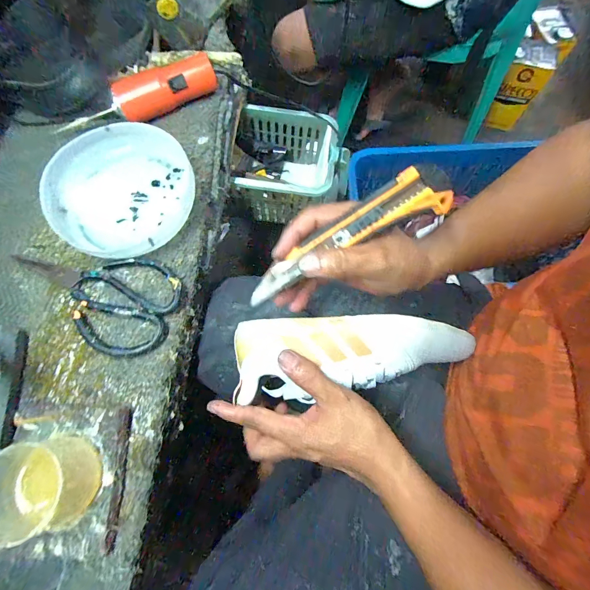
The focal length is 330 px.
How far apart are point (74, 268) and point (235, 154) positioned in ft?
1.083

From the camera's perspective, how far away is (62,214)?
0.345m

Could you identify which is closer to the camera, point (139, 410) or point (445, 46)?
point (139, 410)

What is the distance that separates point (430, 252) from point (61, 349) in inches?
14.34

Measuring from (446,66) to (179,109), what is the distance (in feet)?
2.331

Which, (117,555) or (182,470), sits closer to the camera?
(117,555)

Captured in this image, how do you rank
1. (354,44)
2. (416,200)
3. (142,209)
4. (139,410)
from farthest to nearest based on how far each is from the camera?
(354,44) → (142,209) → (139,410) → (416,200)

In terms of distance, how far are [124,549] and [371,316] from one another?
0.958 ft

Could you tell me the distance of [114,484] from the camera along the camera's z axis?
284 millimetres

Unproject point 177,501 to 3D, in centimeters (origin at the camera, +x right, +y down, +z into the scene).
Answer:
(-11.4, 20.2, 32.0)

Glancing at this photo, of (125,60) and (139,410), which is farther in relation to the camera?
(125,60)

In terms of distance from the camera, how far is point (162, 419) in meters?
0.312

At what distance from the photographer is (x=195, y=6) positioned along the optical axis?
1.461ft

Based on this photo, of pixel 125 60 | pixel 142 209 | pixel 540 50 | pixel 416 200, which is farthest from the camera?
pixel 540 50

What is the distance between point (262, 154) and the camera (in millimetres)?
571

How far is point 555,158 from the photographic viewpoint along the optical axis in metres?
0.309

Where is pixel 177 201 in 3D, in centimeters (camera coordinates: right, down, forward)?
(-13.2, -10.5, 36.7)

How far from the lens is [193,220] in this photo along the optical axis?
1.224ft

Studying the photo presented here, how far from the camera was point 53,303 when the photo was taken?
0.332 meters

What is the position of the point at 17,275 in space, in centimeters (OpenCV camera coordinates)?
(-29.3, -2.1, 34.6)

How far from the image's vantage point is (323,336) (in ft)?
0.982

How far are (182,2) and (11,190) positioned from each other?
0.325 meters

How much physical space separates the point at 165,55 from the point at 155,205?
9.47 inches
